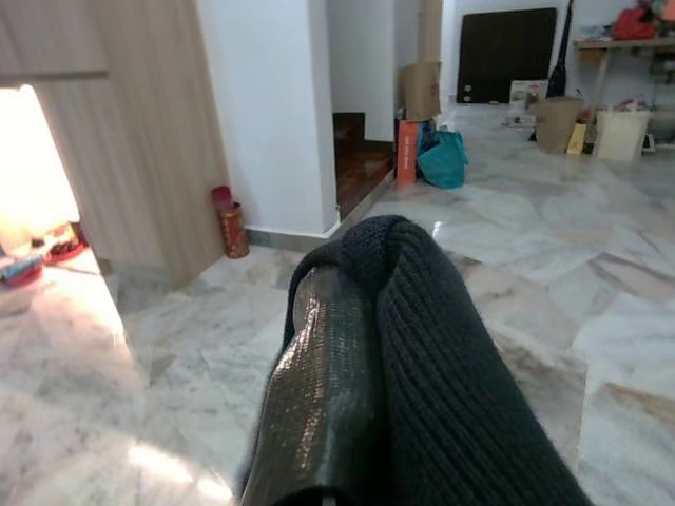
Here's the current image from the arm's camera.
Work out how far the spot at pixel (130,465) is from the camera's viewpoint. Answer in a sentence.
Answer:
The camera's distance to the spot at pixel (130,465) comes out to 96.2 centimetres.
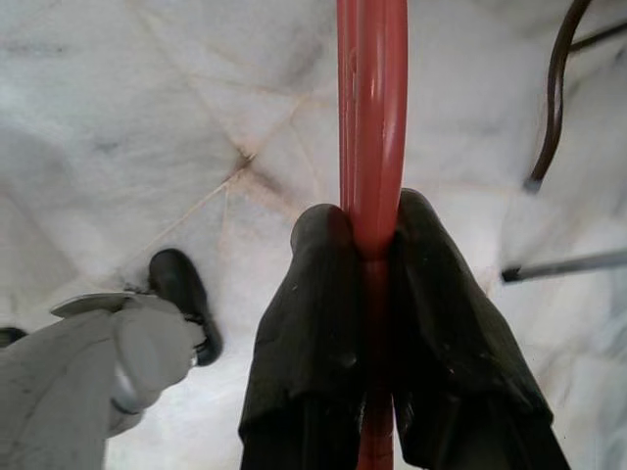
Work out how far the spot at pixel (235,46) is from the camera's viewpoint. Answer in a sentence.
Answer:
The camera's distance to the spot at pixel (235,46) comes out to 60.1 centimetres.
